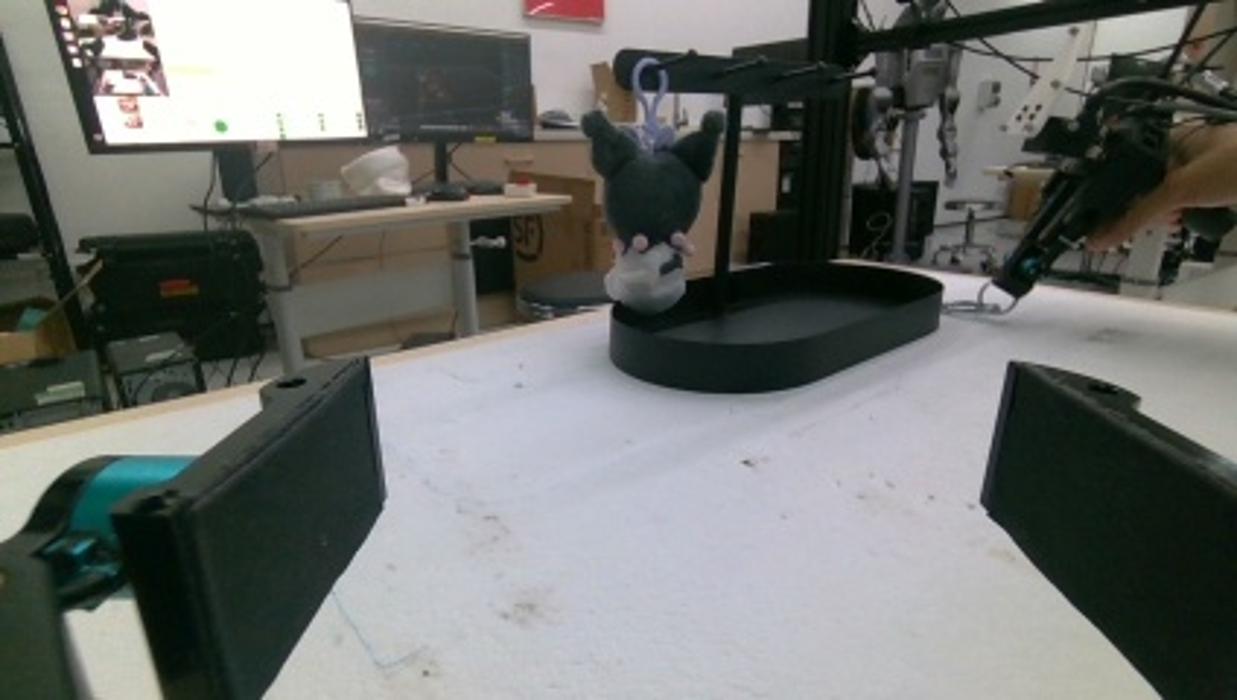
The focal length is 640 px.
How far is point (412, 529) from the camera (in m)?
0.24
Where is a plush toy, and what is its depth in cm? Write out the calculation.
Location: (654, 167)
Opposite edges: (652, 132), (652, 313)
Size in pixels = 313 - 132 = 181 px
Actual size ~ 11.8 cm
Depth = focal length * actual size / size in pixels = 640 * 11.8 / 181 = 41.7 cm
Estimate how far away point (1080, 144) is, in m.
0.44
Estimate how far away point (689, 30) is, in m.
3.33
